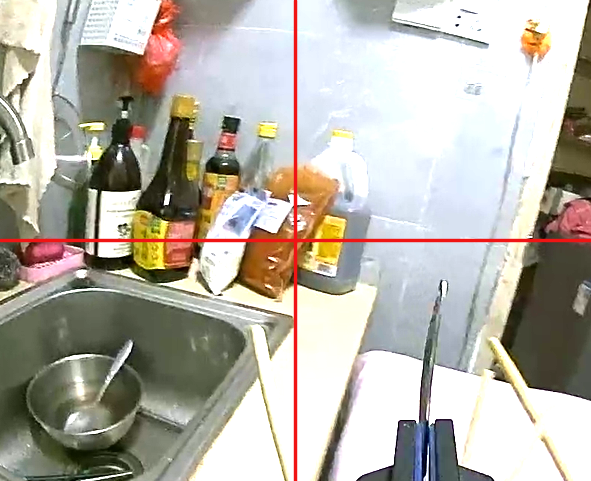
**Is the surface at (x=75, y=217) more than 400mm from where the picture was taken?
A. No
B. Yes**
B

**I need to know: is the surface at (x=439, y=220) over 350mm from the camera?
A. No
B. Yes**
B

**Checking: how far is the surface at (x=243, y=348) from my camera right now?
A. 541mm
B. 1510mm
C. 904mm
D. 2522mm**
A

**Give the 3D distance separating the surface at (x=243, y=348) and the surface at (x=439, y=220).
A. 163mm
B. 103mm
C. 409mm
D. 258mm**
C

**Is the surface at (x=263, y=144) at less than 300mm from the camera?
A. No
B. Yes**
A

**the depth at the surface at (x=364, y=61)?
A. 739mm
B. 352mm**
A

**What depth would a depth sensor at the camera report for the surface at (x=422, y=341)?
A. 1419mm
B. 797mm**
B

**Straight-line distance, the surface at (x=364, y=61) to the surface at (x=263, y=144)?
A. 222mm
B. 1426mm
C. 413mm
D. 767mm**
A

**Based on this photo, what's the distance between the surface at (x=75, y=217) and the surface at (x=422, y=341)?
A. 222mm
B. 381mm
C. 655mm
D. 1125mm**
C

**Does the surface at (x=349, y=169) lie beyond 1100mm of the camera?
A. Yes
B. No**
B

